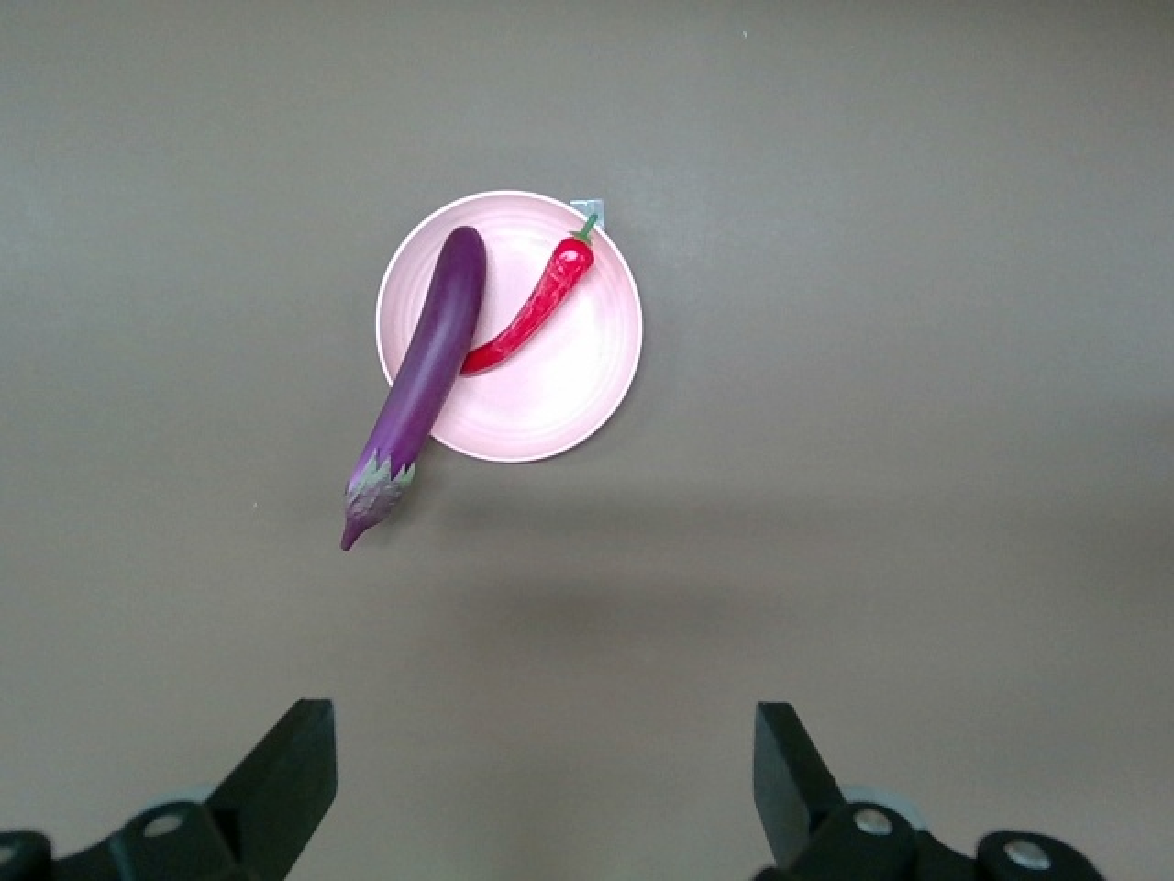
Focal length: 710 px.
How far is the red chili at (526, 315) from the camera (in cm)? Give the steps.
Actual size ≈ 13.1 cm
Opposite edges: (478, 374), (590, 237)
Apparent size = √((590 − 478)² + (374 − 237)²) = 177 px
Depth = focal length × actual size / apparent size = 710 × 13.1 / 177 = 52.5 cm
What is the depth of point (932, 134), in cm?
51.4
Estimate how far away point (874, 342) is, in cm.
53.6
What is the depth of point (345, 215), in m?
0.538
